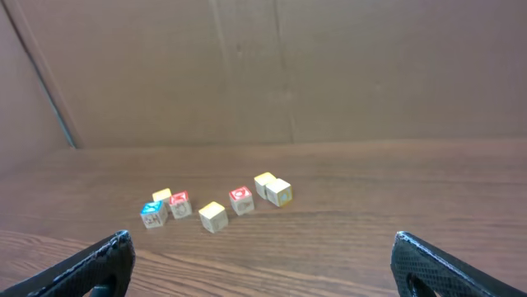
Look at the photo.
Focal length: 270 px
Prompt: I need to line up with the numeral cube seen at [179, 203]. How far sideways, in metres? Roughly is fine.
Response: left by 0.14

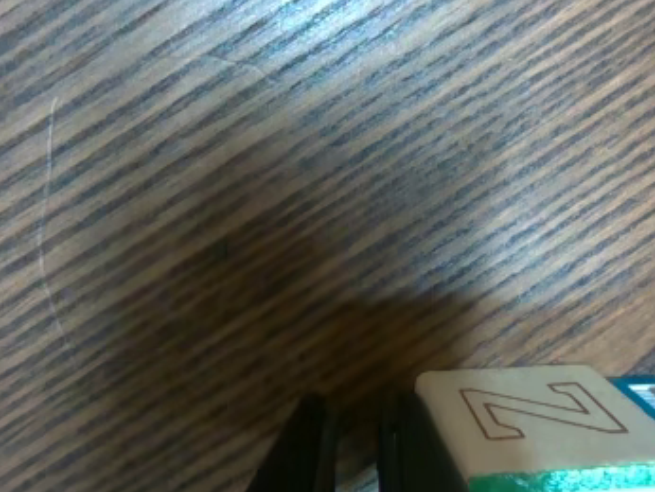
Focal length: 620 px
Prompt: I need to line up with the whitish block seen at [582, 477]. How far sideways, in metres? Roughly is fine.
Response: right by 0.03

